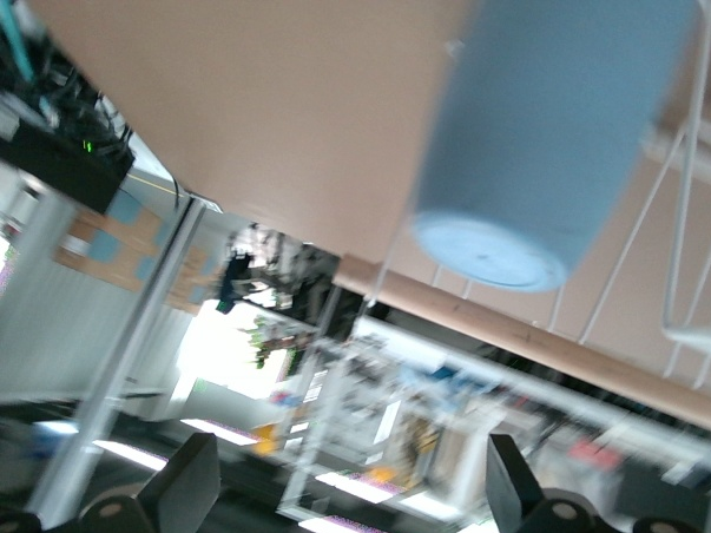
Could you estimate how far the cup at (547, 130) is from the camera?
About 0.118 m.
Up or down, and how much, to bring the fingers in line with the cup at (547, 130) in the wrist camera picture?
Up by 0.107 m.
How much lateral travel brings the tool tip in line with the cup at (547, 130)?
Right by 0.054 m.
